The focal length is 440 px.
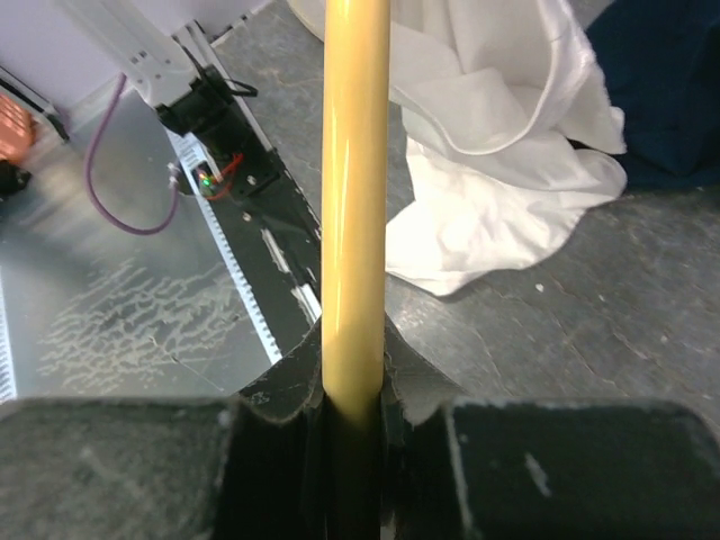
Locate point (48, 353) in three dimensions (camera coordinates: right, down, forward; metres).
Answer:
(-0.421, 0.112, 0.588)

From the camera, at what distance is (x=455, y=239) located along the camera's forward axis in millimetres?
462

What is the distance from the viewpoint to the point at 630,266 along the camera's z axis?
0.413 m

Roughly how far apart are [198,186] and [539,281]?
46.3 centimetres

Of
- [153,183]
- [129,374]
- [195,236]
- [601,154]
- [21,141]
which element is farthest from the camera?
[21,141]

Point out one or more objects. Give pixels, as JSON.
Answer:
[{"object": "t-shirt", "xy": [496, 146]}]

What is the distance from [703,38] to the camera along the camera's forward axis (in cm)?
42.1

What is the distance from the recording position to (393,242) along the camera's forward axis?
492mm

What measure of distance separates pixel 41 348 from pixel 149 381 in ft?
0.655

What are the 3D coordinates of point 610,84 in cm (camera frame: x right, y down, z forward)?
(27.3, -20.3, 47.4)

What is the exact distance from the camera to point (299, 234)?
536mm

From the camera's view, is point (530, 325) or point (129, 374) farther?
point (129, 374)

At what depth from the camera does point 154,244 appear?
601mm

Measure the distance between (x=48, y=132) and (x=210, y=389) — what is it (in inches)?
24.06

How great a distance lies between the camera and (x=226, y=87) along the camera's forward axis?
51.2 cm

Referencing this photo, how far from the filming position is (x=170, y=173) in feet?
2.104

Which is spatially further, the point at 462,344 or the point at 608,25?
the point at 608,25

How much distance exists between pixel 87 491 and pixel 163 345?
1.831ft
